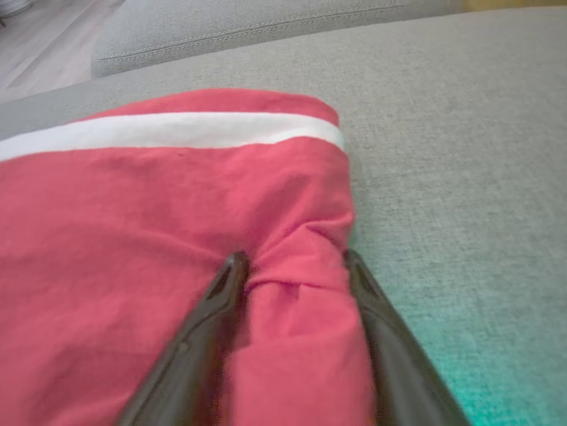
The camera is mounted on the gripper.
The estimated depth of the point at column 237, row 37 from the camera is 40.3 centimetres.
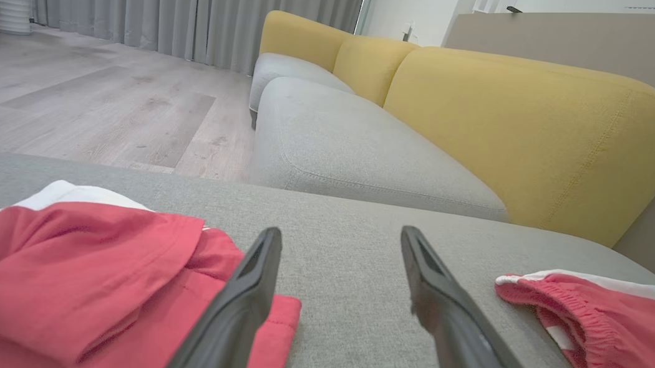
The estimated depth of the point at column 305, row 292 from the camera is 20.6 centimetres.
